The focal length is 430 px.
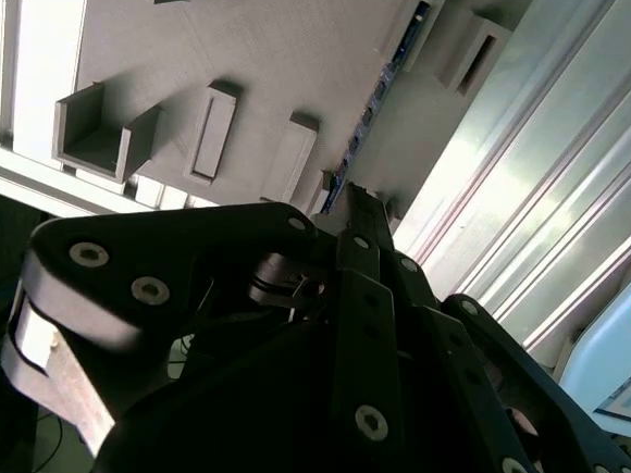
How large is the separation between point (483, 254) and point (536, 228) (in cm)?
3.8

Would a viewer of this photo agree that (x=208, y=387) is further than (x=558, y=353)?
No

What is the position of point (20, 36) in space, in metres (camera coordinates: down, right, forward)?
(-0.110, -0.162, 0.239)

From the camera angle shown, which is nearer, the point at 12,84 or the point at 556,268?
the point at 12,84

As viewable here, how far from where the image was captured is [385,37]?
0.732 ft

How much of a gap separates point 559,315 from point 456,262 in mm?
97

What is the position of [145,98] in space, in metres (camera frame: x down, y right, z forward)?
(-0.079, -0.097, 0.249)

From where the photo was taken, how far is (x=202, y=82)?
24.1 centimetres

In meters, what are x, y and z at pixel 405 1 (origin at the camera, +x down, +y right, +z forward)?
(-0.112, 0.043, 0.204)

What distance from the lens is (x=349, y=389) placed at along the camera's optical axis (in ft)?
0.22

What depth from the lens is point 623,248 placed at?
28.4 centimetres

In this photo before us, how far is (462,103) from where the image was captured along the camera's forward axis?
0.783 feet

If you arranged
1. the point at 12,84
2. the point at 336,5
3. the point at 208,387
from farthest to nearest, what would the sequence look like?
the point at 12,84
the point at 336,5
the point at 208,387

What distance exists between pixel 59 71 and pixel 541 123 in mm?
278

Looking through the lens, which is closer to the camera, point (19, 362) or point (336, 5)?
point (19, 362)

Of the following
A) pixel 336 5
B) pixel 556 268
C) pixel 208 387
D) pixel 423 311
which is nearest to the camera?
pixel 208 387

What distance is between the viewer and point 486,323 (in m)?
0.11

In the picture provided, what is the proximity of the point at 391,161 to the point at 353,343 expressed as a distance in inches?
7.69

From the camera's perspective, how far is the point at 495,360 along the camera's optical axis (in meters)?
0.10

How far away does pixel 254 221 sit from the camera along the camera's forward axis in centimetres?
10.7

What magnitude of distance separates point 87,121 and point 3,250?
4.566 ft

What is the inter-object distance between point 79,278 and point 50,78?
0.23m

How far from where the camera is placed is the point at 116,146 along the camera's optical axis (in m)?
0.25
